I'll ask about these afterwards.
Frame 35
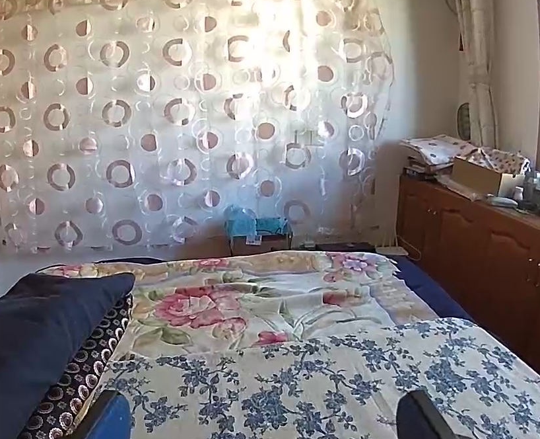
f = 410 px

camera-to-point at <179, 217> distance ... 210.0 cm
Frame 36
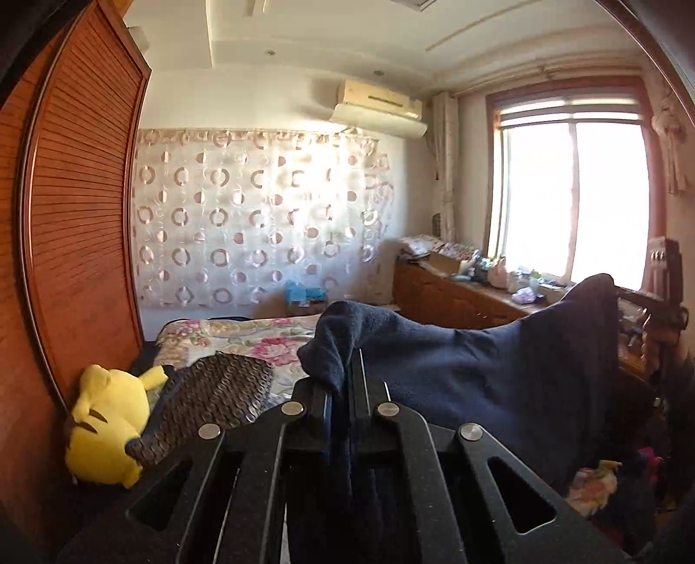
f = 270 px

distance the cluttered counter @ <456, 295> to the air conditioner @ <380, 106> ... 164.8 cm
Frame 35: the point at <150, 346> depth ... 95.9 cm
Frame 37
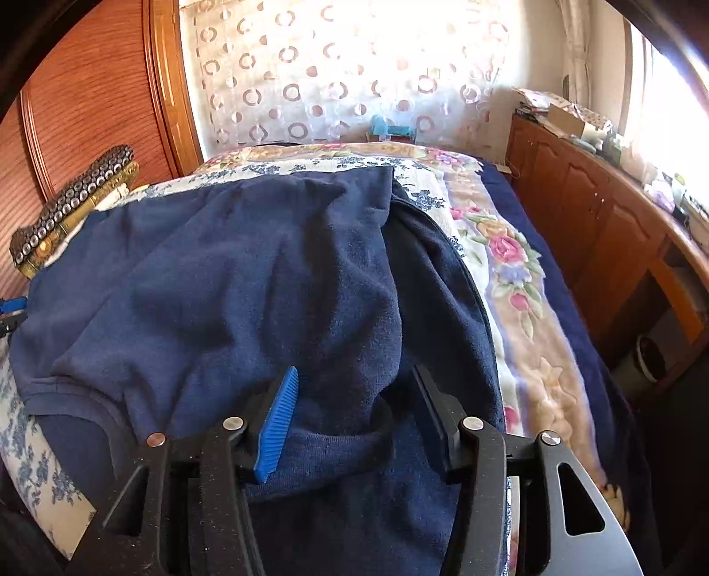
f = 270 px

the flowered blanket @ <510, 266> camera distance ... 58.4 cm
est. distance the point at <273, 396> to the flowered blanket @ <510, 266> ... 64.3 cm
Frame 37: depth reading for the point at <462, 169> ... 102.2 cm
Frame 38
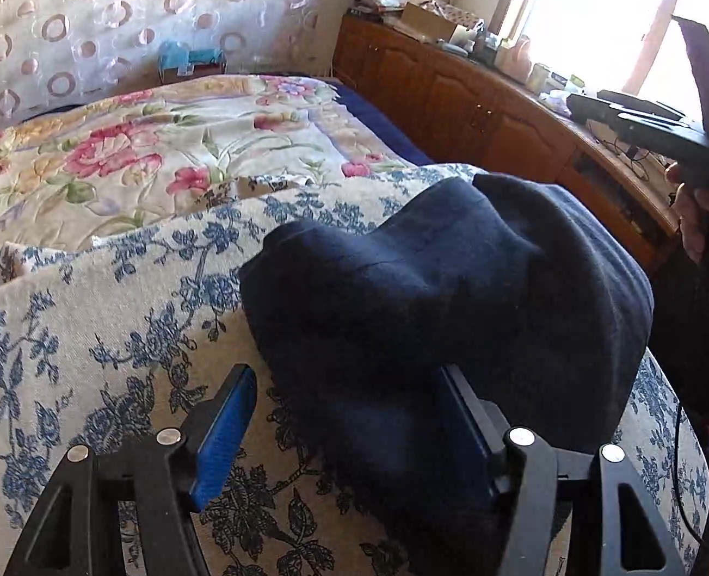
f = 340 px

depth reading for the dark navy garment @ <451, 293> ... 12.2 cm
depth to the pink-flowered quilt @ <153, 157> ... 61.0 cm
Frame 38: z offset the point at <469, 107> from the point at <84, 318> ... 104.1 cm
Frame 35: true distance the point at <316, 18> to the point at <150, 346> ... 182.0 cm
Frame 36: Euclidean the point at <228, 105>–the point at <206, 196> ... 76.2 cm
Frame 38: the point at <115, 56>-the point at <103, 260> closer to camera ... the point at <103, 260>
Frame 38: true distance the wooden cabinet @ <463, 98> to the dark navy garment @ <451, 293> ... 136.2 cm
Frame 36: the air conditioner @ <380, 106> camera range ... 184.0 cm
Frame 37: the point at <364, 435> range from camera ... 10.2 cm
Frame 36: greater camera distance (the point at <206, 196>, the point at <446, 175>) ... the point at <446, 175>
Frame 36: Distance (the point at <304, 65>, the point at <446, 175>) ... 157.0 cm
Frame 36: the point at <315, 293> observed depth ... 215.2 cm
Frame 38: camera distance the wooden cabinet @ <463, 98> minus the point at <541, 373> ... 104.9 cm
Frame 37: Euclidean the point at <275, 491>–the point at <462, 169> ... 123.3 cm
